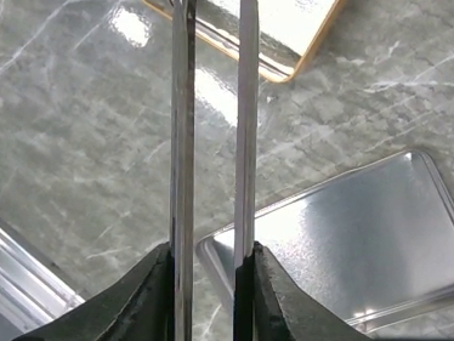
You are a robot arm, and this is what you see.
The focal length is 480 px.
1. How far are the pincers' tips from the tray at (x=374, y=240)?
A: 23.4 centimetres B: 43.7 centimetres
A
